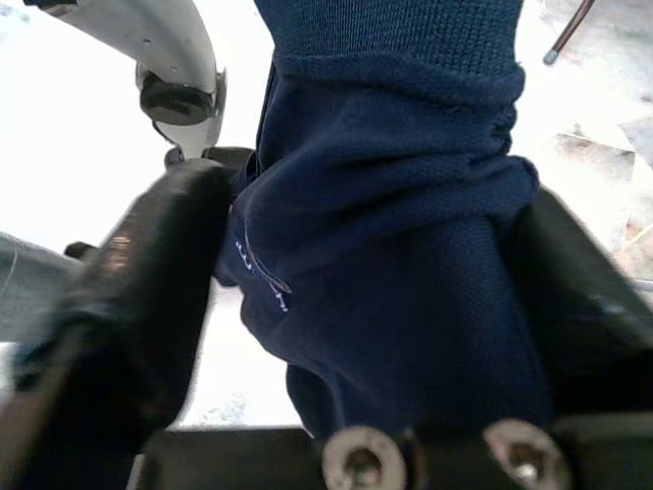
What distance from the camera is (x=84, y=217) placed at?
2.599 feet

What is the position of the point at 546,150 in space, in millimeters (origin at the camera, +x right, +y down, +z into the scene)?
(493, -197, 923)

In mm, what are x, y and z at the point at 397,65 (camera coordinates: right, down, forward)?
(11, -28, 68)

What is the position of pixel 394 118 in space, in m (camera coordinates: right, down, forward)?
(0.011, -0.020, 0.069)

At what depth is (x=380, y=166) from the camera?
2.71 inches

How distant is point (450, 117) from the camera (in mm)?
67

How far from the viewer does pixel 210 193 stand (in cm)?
7.7

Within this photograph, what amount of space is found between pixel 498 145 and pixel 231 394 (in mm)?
787

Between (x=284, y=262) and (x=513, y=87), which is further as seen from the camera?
(x=284, y=262)

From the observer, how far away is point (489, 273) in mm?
63

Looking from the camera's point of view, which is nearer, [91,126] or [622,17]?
[91,126]

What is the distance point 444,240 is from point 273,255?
4.7cm

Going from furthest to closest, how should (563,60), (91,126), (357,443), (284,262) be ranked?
(563,60), (91,126), (284,262), (357,443)

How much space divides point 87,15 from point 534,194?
33.5 cm

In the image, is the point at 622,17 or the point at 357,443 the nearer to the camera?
the point at 357,443

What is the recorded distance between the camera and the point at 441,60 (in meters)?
0.065

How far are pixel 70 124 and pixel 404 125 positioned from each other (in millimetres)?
945

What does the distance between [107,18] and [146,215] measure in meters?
0.307

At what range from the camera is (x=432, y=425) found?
0.178 feet

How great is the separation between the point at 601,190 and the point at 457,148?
1050mm

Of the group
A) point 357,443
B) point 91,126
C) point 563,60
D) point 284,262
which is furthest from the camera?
point 563,60

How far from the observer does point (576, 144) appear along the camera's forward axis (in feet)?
3.065

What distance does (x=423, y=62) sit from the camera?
0.216 ft
